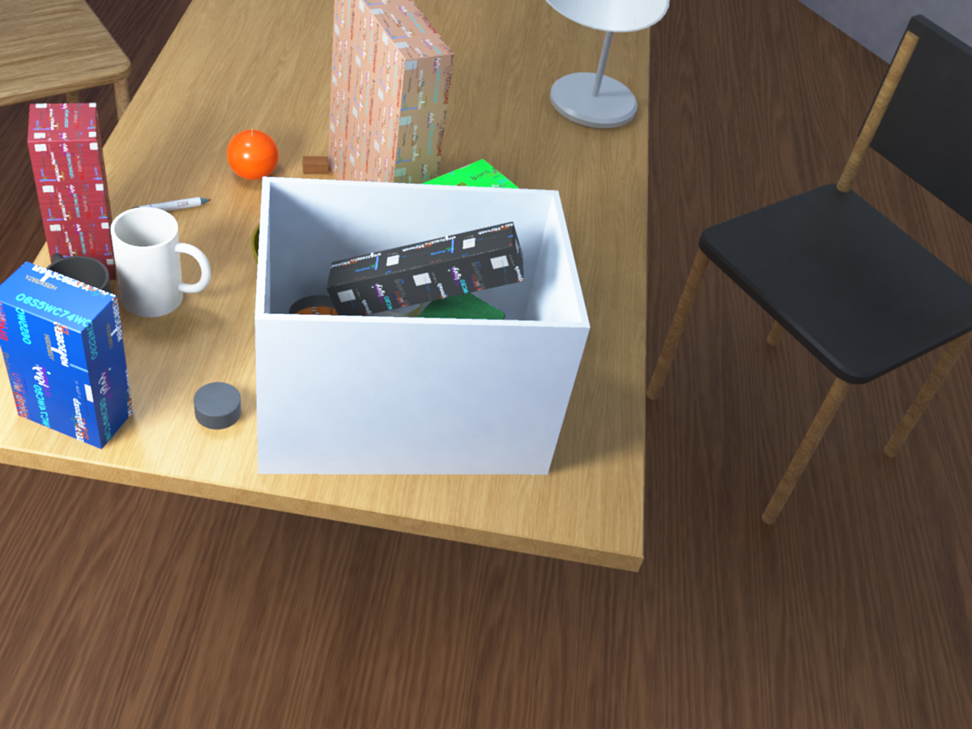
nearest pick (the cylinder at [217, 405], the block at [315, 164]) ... The cylinder
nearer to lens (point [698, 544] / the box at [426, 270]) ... The box at [426, 270]
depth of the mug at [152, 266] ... 120 centimetres
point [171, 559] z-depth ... 202 centimetres
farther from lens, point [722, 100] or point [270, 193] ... Point [722, 100]
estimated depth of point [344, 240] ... 116 centimetres
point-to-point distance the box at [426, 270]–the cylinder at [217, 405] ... 27 centimetres
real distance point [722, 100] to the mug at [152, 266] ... 252 centimetres
